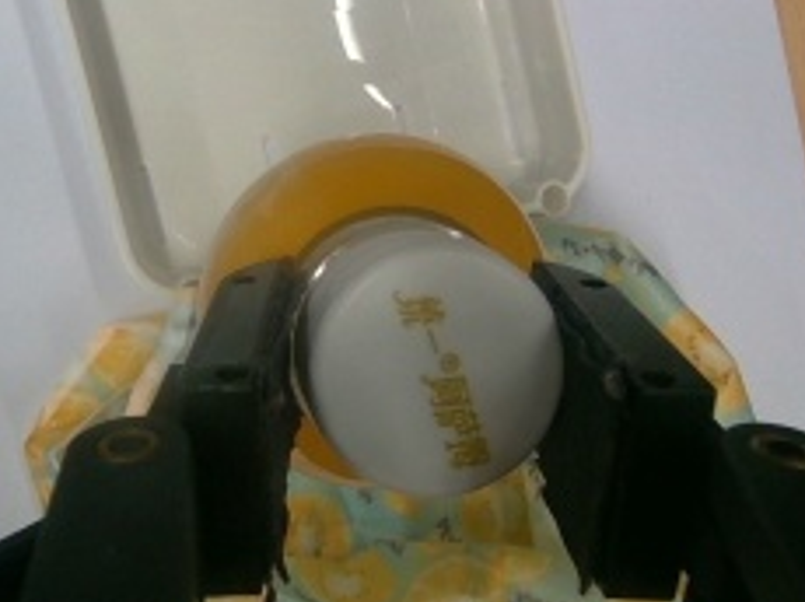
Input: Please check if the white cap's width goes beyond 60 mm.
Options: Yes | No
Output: No
